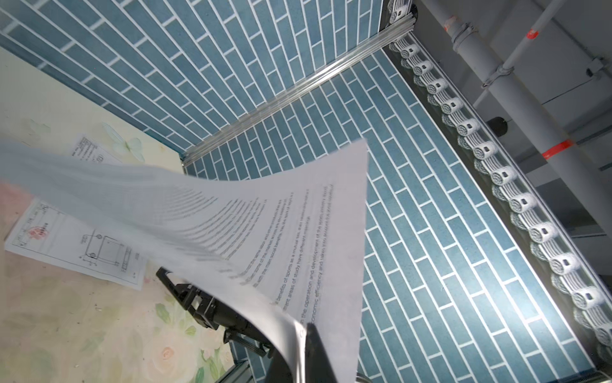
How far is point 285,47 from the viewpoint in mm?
670

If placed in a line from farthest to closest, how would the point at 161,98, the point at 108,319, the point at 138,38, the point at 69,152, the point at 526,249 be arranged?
the point at 161,98 > the point at 526,249 > the point at 138,38 > the point at 69,152 > the point at 108,319

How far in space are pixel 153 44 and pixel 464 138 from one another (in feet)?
2.878

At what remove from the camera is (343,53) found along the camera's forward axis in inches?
30.76

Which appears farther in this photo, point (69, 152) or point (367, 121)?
point (367, 121)

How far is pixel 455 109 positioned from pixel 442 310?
21.66 inches

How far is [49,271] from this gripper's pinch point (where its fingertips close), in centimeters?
45.8

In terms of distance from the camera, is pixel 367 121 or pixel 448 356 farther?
pixel 367 121

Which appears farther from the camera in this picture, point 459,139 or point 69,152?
point 459,139

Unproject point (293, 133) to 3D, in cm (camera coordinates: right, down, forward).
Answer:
(-2.0, -25.6, 79.1)

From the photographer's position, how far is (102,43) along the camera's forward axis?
1.610 feet

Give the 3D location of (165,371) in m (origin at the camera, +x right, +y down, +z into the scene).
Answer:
(-0.272, 0.312, 0.434)

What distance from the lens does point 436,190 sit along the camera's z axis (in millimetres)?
651

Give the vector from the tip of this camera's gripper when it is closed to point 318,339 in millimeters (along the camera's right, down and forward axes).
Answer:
(8, -5, -14)

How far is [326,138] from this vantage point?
76.0cm

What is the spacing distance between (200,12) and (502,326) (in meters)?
1.050

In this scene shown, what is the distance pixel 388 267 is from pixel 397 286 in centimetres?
5.5

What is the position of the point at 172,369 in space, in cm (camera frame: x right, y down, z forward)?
(-26.6, 31.8, 44.9)

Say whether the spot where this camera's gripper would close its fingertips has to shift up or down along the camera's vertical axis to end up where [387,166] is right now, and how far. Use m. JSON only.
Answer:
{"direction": "up", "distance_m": 0.176}

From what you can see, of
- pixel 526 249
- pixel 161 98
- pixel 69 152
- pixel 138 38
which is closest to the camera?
pixel 69 152

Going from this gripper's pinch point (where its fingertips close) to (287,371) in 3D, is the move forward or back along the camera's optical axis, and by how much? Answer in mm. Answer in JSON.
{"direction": "back", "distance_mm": 28}

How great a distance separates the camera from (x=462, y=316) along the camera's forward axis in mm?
575

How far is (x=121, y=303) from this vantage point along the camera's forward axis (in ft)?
1.347

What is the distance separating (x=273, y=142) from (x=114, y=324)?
0.640 meters

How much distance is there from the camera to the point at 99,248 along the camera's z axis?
1.358ft

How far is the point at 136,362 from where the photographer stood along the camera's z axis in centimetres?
39.2

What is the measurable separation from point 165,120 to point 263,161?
350 millimetres
